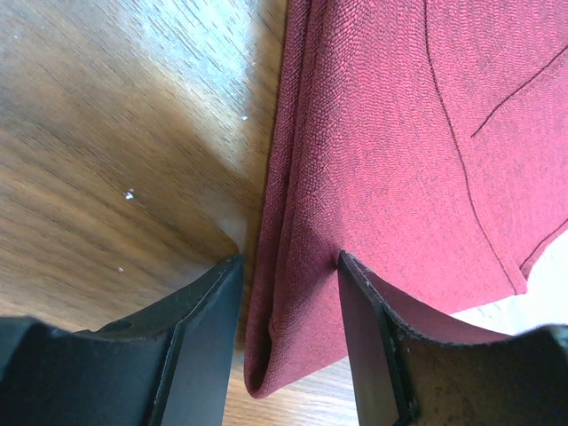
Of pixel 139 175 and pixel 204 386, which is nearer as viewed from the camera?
pixel 204 386

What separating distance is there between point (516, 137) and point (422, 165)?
7.0 cm

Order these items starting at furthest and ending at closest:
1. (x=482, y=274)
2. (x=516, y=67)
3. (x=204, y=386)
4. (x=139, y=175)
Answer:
(x=482, y=274) > (x=516, y=67) > (x=139, y=175) > (x=204, y=386)

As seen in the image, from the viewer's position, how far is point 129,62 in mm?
98

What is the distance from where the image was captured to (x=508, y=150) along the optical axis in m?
0.20

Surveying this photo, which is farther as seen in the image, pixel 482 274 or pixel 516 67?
pixel 482 274

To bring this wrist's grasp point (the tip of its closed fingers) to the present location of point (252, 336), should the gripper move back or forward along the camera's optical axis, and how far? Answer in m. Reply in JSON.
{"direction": "forward", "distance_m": 0.022}

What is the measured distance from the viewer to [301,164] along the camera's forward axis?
12.6 centimetres

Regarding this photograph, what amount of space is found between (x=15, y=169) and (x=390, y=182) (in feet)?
0.46

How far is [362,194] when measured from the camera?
155mm

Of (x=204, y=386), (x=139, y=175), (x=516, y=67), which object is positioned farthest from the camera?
(x=516, y=67)

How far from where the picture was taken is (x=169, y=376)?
2.56 inches

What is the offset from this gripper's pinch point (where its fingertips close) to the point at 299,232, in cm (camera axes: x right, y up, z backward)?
(0.5, 1.3, 1.5)

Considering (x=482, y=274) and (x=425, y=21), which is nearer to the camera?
(x=425, y=21)

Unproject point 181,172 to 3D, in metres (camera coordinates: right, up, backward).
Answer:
(-0.038, 0.016, -0.121)

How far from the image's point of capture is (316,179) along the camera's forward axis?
12.7 cm

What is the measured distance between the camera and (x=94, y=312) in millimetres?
133

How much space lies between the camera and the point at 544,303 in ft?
1.31

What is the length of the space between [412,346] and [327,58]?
8.8 cm

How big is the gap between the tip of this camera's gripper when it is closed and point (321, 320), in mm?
45

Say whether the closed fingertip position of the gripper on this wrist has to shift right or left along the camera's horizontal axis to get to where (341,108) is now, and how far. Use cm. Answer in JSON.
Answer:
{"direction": "right", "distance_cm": 1.9}

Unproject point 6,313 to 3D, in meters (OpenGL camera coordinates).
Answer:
(-0.097, -0.032, -0.117)

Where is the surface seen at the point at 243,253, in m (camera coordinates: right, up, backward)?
(-0.021, -0.015, -0.152)

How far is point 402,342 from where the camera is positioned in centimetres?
6.5

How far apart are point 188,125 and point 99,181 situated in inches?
1.30
